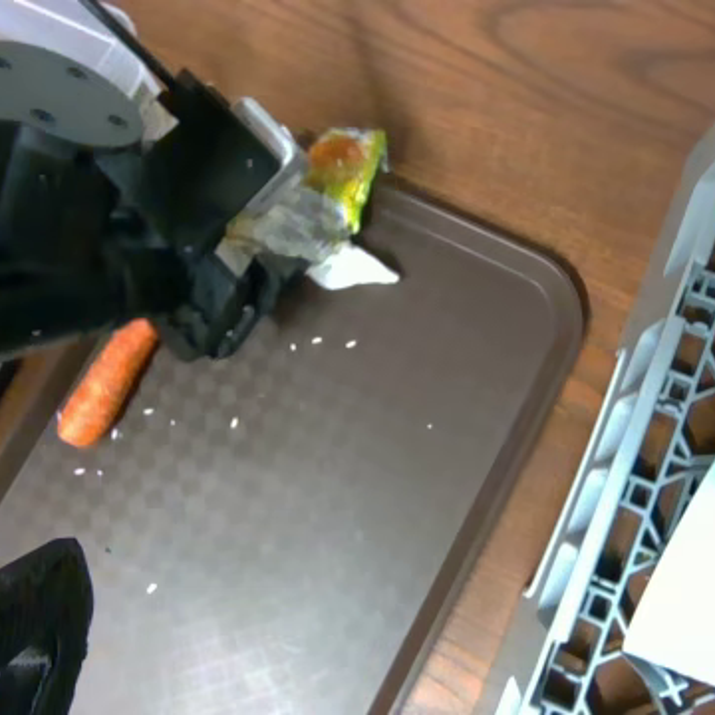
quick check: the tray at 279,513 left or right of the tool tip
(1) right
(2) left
2
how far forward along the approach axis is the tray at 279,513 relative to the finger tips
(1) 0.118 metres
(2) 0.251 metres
2
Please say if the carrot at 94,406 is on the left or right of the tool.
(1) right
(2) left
2
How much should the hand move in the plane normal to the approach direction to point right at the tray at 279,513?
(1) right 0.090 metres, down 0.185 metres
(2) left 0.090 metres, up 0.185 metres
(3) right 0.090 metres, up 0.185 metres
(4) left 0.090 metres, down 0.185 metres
4
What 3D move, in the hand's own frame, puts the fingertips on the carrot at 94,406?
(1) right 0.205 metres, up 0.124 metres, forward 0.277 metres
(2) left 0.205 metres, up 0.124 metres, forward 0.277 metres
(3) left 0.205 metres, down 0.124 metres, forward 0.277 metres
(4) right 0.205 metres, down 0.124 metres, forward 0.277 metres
3
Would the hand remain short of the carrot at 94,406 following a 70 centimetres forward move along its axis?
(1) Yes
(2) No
2
